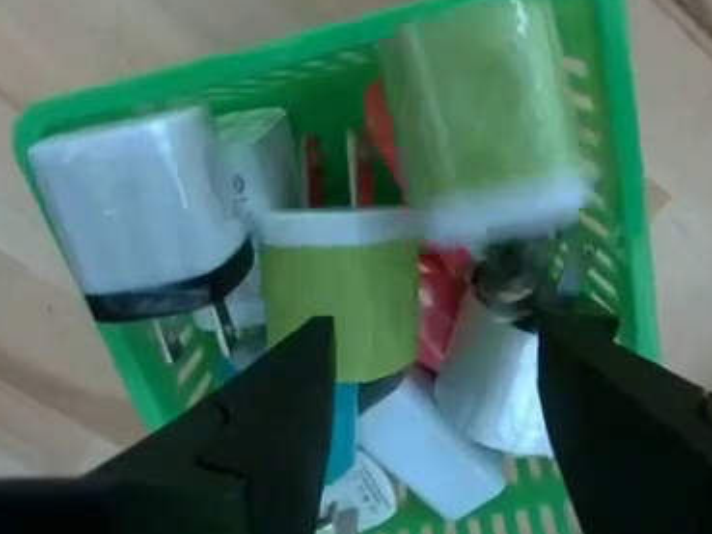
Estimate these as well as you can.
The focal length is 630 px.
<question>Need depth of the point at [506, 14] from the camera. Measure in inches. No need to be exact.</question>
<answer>4 in</answer>
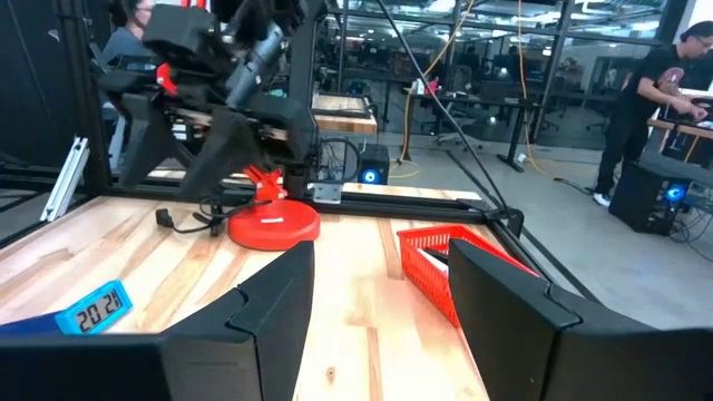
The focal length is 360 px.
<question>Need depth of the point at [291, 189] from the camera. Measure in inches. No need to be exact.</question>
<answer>26 in</answer>
